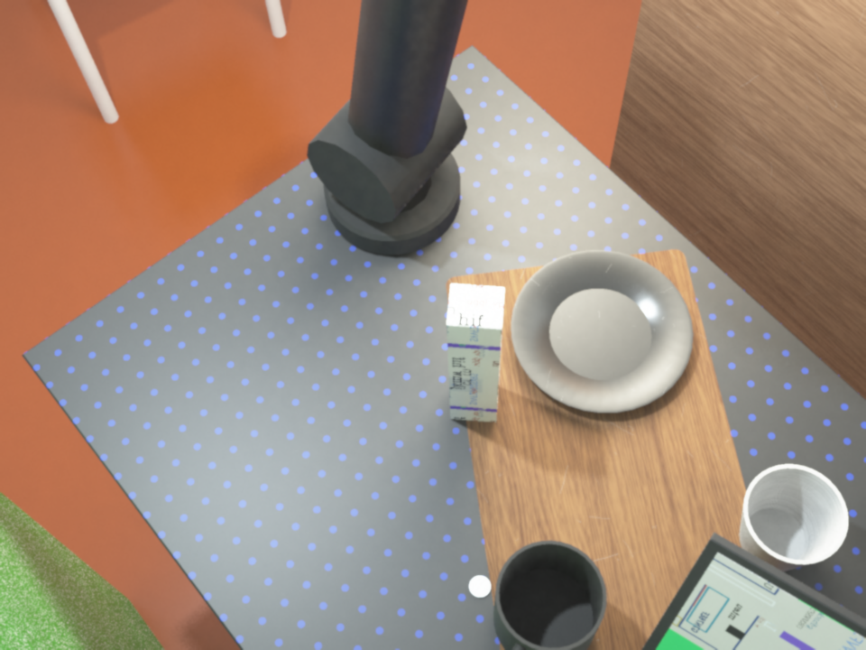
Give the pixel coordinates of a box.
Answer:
(474, 350)

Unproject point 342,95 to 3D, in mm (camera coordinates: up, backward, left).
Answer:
(453, -2226, 179)

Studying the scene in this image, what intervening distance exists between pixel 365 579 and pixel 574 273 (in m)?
0.364

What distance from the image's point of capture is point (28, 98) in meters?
2.244

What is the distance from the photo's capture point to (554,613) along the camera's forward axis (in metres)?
0.991

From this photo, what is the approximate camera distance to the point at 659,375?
1080 millimetres

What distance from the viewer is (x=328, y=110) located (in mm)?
2210

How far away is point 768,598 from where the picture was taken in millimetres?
803

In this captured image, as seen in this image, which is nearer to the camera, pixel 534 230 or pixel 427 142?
pixel 427 142

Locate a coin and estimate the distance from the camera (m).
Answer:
[480,586], 1.006 m

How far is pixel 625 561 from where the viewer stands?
101.3 cm

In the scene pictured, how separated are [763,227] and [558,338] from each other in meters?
0.631

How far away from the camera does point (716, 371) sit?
3.588ft

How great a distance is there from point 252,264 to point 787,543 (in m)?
0.586

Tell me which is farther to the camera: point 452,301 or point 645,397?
point 645,397

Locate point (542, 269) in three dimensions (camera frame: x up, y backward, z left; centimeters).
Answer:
(5.6, -113.1, -11.0)

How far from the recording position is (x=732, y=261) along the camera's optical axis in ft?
5.692

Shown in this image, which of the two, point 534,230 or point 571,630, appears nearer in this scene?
point 571,630

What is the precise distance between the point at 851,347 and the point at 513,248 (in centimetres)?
70.0
